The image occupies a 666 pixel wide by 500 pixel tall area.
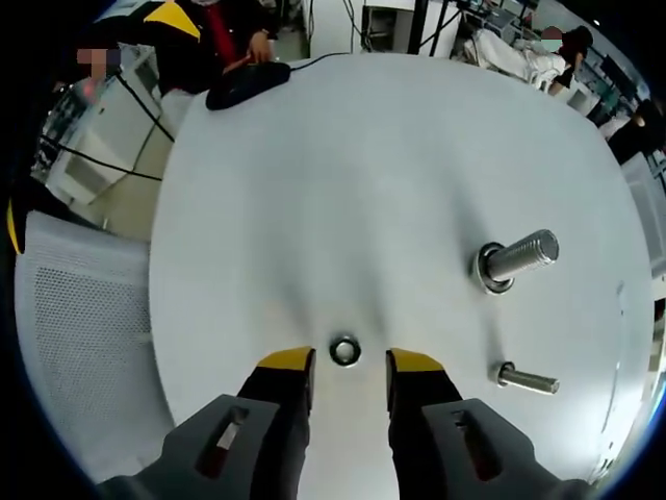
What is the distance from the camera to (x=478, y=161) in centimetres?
16.3

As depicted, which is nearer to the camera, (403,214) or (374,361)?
(374,361)

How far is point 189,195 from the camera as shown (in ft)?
0.53

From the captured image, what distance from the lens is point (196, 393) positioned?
0.383 ft

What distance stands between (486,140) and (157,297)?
34.9 centimetres

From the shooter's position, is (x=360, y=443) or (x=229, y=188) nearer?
(x=360, y=443)

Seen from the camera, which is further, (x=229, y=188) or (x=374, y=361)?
(x=229, y=188)

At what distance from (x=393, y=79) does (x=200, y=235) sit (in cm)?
26.8

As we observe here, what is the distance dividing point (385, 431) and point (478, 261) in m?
0.13

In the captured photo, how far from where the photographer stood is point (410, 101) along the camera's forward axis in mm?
186

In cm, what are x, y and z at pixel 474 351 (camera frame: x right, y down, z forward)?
(9.2, 6.7, 12.2)

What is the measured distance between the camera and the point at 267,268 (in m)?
0.14

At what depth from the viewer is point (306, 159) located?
16.5 cm

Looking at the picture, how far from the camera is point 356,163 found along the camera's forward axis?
0.16m

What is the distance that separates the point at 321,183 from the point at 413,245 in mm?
80

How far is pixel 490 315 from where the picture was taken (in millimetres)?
128

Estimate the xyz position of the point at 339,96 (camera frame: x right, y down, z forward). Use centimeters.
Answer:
(-0.2, -16.6, 18.8)

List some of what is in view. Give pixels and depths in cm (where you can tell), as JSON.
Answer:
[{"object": "small bolt", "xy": [526, 380]}, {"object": "washer", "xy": [344, 351], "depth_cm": 12.6}, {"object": "large bolt", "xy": [515, 259], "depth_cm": 9.2}]
